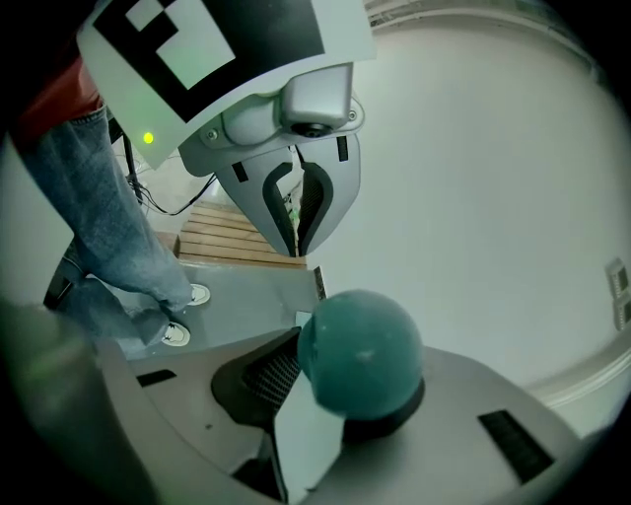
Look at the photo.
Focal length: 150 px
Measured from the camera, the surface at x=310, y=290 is 126.6cm away.
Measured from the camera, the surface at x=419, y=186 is 66.5cm away.
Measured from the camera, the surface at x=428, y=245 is 62.6cm away.
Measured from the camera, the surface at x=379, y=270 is 84.9cm away.
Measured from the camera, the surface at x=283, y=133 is 6.6cm away.
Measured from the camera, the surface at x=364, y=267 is 94.1cm away.
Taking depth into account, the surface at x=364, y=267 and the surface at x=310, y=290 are 54.1cm apart.
